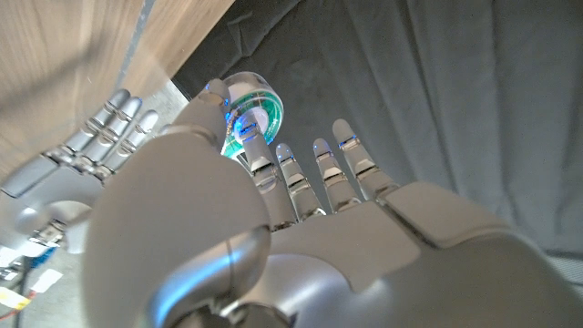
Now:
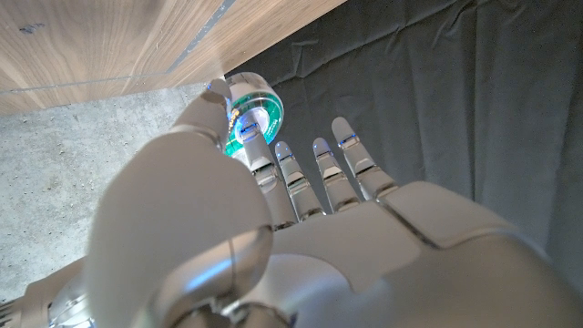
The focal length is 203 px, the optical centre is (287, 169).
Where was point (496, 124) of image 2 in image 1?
[433, 43]
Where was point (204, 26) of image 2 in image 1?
[131, 41]
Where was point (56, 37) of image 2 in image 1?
out of view
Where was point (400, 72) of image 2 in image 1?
[339, 20]
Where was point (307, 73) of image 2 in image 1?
[253, 49]
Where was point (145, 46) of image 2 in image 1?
[77, 83]
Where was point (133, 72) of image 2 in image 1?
[74, 112]
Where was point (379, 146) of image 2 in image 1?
[341, 98]
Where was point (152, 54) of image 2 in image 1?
[87, 87]
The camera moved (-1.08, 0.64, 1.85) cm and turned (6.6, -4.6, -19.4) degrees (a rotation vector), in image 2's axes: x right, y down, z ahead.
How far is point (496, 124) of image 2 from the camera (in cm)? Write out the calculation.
Same point in image 1: (433, 43)
Lens distortion: small, but non-square pixels can throw off triangulation
Depth ≈ 35.7 cm
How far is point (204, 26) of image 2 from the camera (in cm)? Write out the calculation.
Same point in image 1: (131, 41)
Lens distortion: small, but non-square pixels can throw off triangulation
Depth ≈ 34.2 cm
